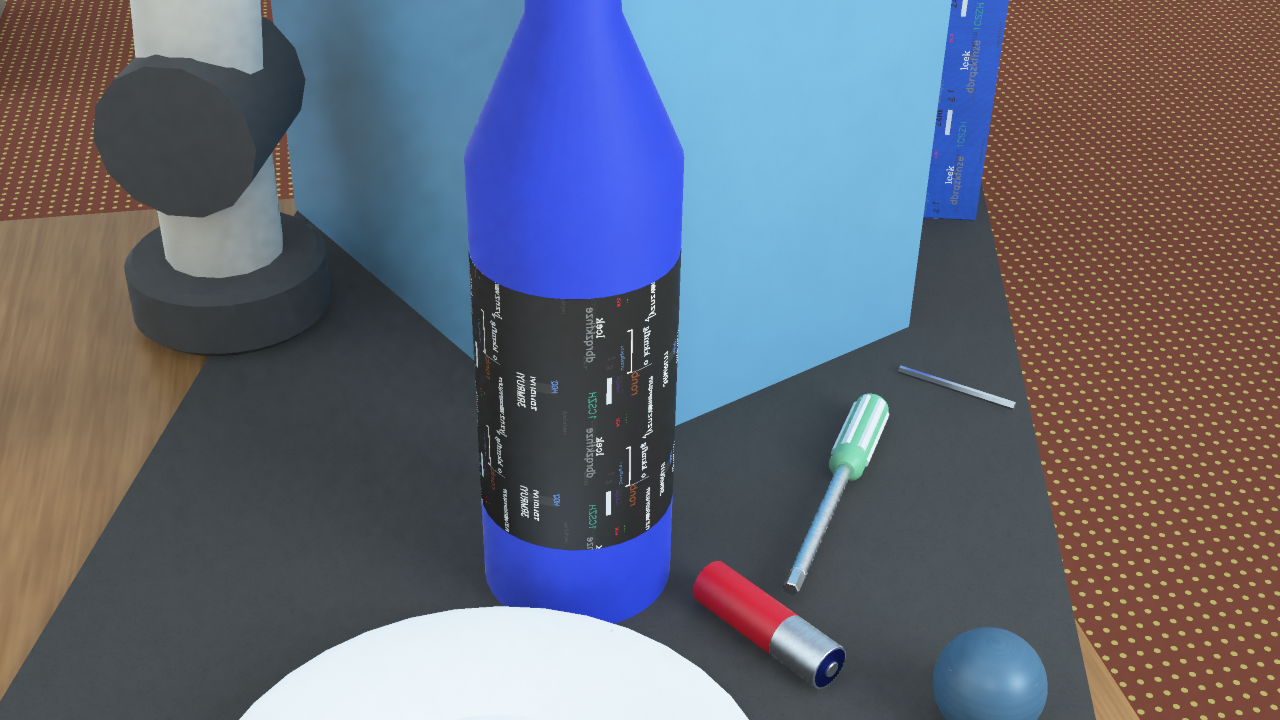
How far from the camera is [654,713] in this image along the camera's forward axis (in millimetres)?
547

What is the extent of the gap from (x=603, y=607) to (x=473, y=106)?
0.757ft

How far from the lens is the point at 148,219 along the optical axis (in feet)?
2.897

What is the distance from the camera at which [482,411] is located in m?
0.569

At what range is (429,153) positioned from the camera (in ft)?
2.384

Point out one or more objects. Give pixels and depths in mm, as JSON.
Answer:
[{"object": "screwdriver", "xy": [844, 470], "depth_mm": 669}]

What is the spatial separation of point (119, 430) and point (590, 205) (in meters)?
0.319

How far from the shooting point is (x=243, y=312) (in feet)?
2.443

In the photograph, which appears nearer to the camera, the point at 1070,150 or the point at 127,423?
the point at 127,423

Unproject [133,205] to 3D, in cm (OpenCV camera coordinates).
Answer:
(-86.5, -26.4, 261.9)

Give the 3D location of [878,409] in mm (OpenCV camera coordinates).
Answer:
(109, 23, 702)

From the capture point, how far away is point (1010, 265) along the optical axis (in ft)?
8.177

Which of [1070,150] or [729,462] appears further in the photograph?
[1070,150]

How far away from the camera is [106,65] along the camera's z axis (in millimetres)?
3132

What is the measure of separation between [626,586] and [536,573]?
1.41 inches

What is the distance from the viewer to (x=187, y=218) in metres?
0.737

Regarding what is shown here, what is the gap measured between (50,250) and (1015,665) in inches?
22.89

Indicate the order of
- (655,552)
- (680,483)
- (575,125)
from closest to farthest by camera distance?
(575,125)
(655,552)
(680,483)
